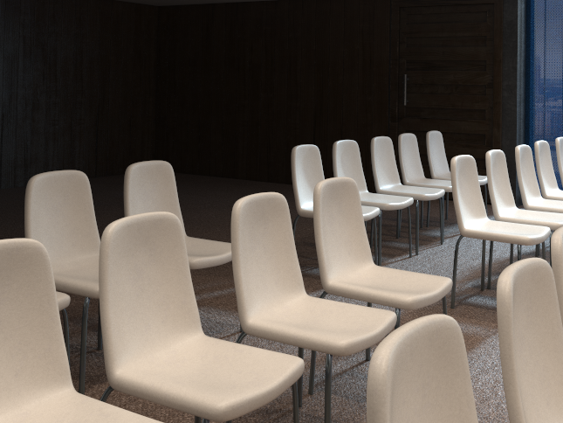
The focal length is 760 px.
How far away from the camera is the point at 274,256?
3.16 metres

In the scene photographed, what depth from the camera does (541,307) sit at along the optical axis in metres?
2.05

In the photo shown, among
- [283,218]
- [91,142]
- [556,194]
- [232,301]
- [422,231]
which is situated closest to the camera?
[283,218]

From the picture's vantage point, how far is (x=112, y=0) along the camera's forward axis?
1044cm

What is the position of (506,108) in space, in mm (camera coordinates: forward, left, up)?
(8509, -2543, 1137)

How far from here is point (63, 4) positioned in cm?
977

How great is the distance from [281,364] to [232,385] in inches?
7.7

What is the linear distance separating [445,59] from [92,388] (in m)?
6.46

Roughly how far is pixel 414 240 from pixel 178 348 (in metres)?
4.37

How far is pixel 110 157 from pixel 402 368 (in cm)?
983

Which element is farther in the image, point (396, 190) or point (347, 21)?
point (347, 21)

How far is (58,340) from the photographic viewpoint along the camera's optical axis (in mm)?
2264

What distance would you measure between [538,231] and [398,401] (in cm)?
360

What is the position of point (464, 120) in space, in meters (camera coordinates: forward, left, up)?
(8.82, -2.13, 1.04)

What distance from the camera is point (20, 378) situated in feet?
7.21

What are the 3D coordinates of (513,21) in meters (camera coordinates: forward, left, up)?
(8.31, -2.62, 2.10)

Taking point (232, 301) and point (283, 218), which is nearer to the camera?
point (283, 218)

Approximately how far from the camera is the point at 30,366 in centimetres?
222

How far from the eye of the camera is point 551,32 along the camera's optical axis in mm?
8300

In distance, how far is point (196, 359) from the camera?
8.46 ft

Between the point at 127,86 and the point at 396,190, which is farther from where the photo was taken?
the point at 127,86

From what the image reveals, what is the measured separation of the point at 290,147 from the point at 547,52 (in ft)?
11.6

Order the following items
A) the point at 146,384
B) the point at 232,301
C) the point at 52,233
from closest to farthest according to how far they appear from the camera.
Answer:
the point at 146,384, the point at 52,233, the point at 232,301
